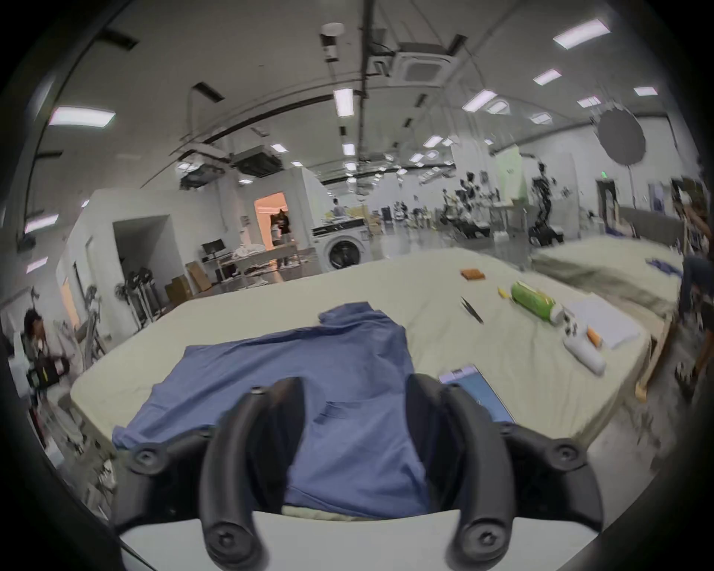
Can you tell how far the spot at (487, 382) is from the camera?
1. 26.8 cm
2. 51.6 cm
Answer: 1. 26.8 cm
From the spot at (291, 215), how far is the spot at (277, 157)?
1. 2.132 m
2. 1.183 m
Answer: 1. 2.132 m
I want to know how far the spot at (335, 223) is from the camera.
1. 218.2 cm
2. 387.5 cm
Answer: 1. 218.2 cm
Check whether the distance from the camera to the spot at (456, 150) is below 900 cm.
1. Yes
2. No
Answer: 1. Yes
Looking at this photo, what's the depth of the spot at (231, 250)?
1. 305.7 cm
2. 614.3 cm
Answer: 2. 614.3 cm
